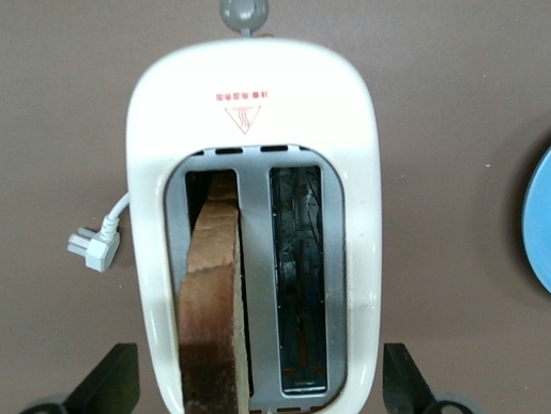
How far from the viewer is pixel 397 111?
0.350m

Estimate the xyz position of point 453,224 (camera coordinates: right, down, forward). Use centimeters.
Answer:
(16.2, 1.6, 37.2)

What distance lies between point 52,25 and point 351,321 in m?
0.328

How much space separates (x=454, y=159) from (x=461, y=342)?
0.180 metres

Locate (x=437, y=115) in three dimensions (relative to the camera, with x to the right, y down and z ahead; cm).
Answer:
(13.9, -7.9, 35.0)

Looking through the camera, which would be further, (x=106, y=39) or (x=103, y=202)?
(x=103, y=202)

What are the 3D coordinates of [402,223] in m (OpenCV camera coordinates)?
(0.116, 0.015, 0.373)

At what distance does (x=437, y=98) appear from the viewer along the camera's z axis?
347 millimetres

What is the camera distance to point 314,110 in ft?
0.635

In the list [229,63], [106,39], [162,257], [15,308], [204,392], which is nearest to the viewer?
[204,392]

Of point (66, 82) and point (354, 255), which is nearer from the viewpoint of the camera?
point (354, 255)

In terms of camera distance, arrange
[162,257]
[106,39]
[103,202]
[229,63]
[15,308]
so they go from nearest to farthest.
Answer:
[229,63], [162,257], [106,39], [103,202], [15,308]

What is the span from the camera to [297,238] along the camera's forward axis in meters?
0.221

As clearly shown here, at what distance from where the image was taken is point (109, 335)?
1.323 ft

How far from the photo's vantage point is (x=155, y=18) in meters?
0.336

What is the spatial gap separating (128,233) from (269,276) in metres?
0.204

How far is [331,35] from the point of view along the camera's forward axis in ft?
1.105

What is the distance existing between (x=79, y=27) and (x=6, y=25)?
0.059 metres

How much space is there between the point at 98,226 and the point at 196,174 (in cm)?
20.0

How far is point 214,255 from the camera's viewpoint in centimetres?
16.9

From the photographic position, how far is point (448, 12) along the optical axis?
33.0 cm

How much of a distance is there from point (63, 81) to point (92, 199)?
10.2 centimetres

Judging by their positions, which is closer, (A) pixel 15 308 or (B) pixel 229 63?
(B) pixel 229 63
